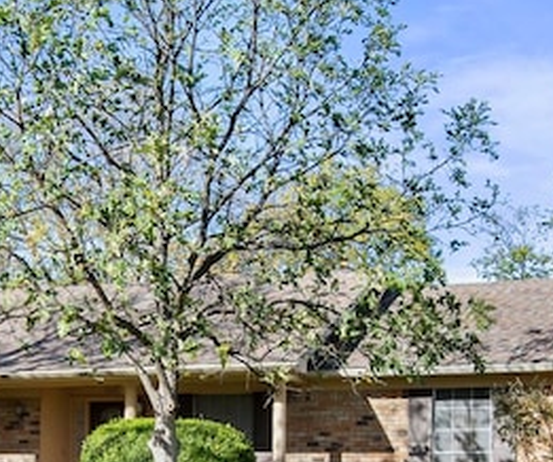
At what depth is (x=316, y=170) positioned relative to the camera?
15.1 m

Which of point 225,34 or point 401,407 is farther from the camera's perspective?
point 401,407

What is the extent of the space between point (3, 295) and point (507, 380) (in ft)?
27.8

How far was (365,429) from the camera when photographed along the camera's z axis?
21.5 meters

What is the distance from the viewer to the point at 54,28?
576 inches

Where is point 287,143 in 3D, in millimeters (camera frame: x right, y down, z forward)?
(114, -1008, 15185)

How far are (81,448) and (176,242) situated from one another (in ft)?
29.6

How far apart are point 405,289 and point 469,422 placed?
711 centimetres

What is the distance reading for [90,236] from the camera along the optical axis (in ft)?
48.7

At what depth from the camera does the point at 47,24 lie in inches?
569

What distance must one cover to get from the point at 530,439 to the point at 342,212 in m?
6.92

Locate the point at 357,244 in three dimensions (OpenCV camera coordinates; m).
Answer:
(0.92, 0.17, 15.14)

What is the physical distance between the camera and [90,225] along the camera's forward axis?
48.4 feet

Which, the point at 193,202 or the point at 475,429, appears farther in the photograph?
the point at 475,429

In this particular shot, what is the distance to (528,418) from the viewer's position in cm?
1991

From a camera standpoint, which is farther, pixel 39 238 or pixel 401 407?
pixel 401 407

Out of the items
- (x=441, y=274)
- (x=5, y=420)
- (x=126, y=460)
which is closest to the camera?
(x=441, y=274)

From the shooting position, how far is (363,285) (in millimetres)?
15302

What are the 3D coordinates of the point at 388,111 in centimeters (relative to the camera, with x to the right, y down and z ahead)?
(130, -139, 1550)

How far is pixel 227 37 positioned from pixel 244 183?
1.69m

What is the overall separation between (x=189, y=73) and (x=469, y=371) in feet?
25.4

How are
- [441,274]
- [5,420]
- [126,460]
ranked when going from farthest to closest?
[5,420] → [126,460] → [441,274]

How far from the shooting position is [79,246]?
14.5 metres
